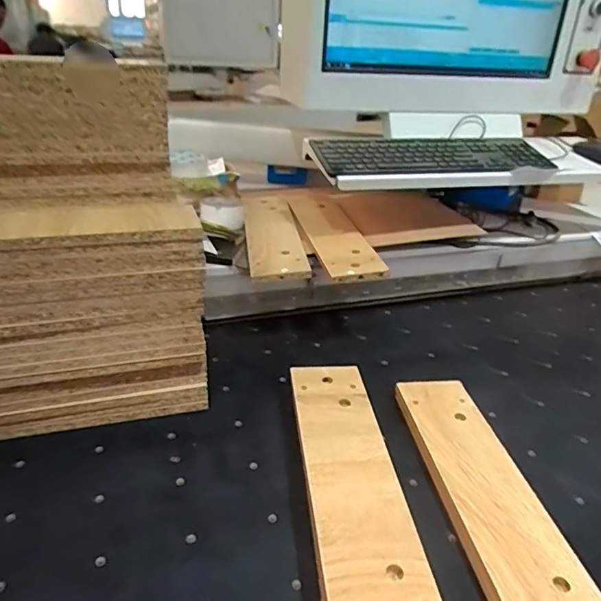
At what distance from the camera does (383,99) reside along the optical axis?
95.5 cm

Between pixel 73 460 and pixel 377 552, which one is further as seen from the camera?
pixel 73 460

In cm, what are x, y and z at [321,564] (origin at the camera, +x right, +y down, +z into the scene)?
(1.7, 22.1, 43.3)

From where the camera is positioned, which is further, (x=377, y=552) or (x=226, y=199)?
(x=226, y=199)

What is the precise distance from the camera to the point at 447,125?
0.97m

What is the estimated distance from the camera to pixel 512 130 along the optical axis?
3.199 feet

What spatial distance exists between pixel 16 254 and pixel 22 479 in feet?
0.78

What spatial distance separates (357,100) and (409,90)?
0.330 feet

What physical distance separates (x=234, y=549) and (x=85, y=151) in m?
0.43

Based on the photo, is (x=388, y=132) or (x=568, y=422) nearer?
(x=568, y=422)

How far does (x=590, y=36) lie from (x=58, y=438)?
1.08 metres

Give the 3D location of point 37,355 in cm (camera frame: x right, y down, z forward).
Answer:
(-28.6, 5.9, 56.2)

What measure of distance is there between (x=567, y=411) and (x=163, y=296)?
551mm

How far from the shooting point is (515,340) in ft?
2.81

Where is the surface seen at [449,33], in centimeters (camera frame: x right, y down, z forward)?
(25.4, -45.7, 88.5)

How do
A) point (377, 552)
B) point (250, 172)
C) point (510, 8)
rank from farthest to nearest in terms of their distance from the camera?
point (250, 172) > point (510, 8) > point (377, 552)

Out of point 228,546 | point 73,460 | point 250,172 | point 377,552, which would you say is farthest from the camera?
point 250,172

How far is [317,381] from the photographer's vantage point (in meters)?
0.65

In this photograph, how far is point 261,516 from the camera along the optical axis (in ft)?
1.73

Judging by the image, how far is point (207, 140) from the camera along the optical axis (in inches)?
44.22

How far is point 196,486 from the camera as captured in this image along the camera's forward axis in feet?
1.83

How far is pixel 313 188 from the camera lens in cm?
114.5

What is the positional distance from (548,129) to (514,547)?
3.210ft
